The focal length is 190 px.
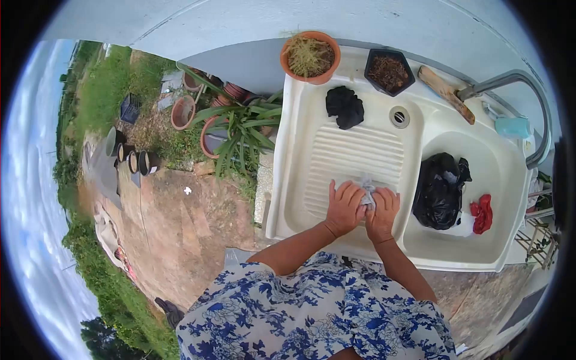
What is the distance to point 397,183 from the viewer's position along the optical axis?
0.468 metres

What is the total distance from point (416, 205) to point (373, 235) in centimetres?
24.1

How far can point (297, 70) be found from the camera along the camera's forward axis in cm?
33.2

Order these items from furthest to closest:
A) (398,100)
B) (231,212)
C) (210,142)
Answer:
1. (231,212)
2. (210,142)
3. (398,100)

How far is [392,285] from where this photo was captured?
0.278m

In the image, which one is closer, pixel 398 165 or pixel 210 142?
pixel 398 165

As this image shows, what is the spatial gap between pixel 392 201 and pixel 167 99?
247.3 cm

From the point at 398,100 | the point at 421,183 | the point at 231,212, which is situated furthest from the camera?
the point at 231,212

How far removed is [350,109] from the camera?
0.464 meters

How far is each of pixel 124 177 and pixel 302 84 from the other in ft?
11.905

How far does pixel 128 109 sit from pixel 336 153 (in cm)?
332.2

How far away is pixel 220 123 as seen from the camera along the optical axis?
1078 millimetres

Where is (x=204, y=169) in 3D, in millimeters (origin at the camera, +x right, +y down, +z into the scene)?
(-748, -143, 1632)

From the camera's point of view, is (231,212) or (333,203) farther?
(231,212)

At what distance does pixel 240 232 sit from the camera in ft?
5.496

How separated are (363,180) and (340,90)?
0.869 ft

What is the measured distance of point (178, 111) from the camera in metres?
1.644

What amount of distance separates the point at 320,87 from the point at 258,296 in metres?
0.529

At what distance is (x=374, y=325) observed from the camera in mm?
167

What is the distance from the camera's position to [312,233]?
0.419 meters

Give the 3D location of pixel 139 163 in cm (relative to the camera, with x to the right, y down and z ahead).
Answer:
(-176.5, -25.1, 174.7)

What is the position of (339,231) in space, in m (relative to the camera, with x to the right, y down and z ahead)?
(0.134, 0.115, 0.427)

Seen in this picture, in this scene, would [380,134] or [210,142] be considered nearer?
[380,134]
